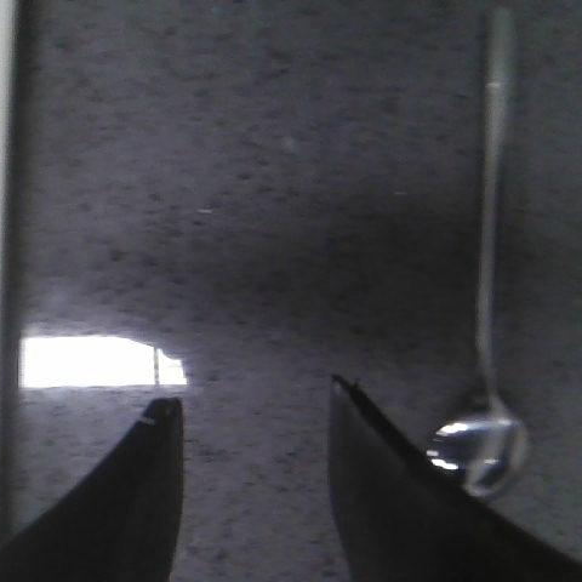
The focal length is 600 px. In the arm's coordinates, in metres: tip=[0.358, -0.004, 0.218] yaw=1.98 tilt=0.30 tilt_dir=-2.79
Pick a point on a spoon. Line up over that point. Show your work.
Spoon: at (479, 448)
Spot straight below the gripper: (256, 347)
Gap right in the image: about 0.083 m
Gap up in the image: about -0.042 m
Image right, in the arm's axes = (cos(yaw), sin(yaw)) = (cos(1.98), sin(1.98)) = (-0.398, 0.917)
Image up, in the arm's axes = (-sin(yaw), cos(yaw)) = (-0.917, -0.398)
Move = gap right * image right + gap up * image up = 0.083 * (-0.398, 0.917) + (-0.042) * (-0.917, -0.398) = (0.005, 0.093) m
Goal = tip + move = (0.358, -0.004) + (0.005, 0.093) = (0.363, 0.089) m
Length of the move = sqrt(0.005^2 + 0.093^2) = 0.093 m
Lined up before moving (within 0.02 m)? 0.093 >= 0.02, so no
